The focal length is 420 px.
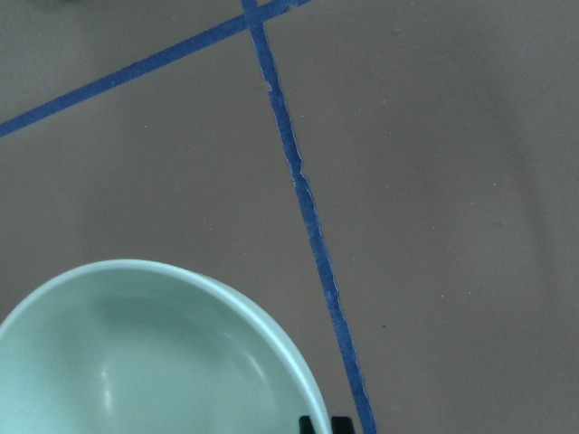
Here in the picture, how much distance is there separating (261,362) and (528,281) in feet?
0.533

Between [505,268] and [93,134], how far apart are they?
297 mm

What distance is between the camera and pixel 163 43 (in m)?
0.289

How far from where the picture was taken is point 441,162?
24.7 cm

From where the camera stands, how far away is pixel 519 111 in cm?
23.3

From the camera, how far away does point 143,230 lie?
12.24 inches

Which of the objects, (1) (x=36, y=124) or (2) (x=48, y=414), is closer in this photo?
(2) (x=48, y=414)

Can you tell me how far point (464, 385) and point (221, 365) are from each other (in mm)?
159

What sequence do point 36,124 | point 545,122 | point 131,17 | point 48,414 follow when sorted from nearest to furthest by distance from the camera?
point 48,414, point 545,122, point 131,17, point 36,124

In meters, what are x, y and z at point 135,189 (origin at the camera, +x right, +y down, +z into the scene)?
(-0.115, -0.019, 0.309)

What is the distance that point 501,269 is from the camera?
0.803 feet

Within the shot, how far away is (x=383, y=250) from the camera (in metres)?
0.263

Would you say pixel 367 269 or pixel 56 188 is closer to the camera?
pixel 367 269

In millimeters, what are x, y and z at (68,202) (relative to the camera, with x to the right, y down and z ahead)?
(-174, -11, 327)

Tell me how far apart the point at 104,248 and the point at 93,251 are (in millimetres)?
11

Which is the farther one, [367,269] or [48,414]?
[367,269]

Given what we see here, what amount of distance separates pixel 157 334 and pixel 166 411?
0.036 metres

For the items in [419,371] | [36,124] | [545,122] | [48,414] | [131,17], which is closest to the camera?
[48,414]

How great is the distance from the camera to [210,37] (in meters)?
0.279

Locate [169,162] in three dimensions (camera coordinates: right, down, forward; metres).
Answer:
(-0.086, -0.038, 0.298)

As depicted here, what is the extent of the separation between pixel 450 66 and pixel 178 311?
199 millimetres

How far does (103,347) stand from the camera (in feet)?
0.640

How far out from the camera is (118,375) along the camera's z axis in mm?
196
